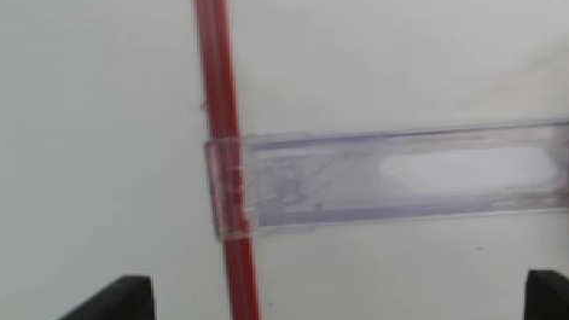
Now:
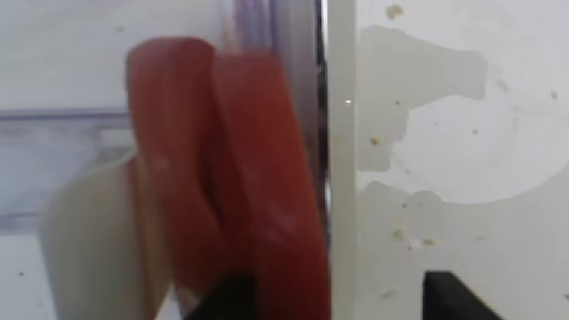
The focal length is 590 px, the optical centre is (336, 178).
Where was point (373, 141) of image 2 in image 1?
out of view
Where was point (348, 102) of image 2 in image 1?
out of view
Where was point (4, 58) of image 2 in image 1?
[511, 85]
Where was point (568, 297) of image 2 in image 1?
out of view
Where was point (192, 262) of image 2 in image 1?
out of view
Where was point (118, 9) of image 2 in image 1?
out of view
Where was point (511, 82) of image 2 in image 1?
out of view
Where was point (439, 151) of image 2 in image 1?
out of view
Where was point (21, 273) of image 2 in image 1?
[483, 248]
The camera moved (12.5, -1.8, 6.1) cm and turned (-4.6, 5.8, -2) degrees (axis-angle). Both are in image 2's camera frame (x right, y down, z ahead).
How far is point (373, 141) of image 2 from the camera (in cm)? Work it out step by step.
In image 1: out of view, so can't triangulate
Estimated depth ≈ 16.0 cm
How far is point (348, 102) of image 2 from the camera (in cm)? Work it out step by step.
In image 1: out of view, so can't triangulate
Estimated depth ≈ 15.5 cm
